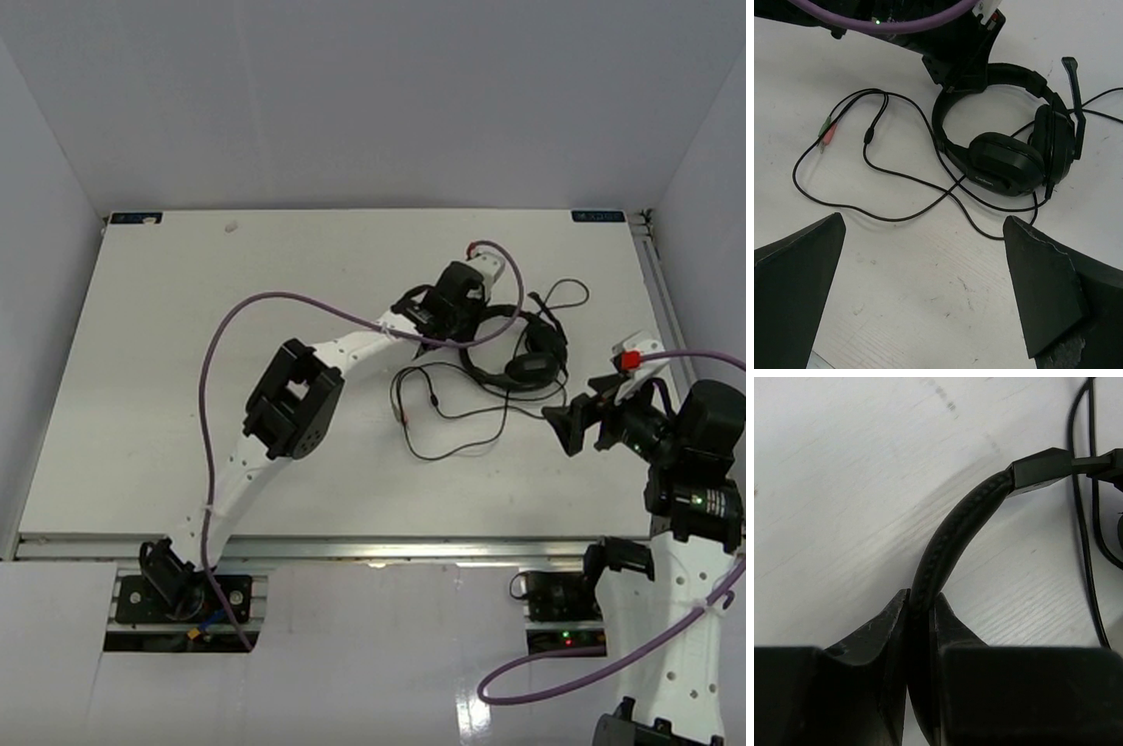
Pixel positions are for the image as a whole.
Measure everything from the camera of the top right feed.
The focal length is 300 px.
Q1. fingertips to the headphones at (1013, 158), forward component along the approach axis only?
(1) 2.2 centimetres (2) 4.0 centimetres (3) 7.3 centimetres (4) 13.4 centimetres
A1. 4

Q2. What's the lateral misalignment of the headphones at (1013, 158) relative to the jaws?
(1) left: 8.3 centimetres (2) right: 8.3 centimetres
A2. 2

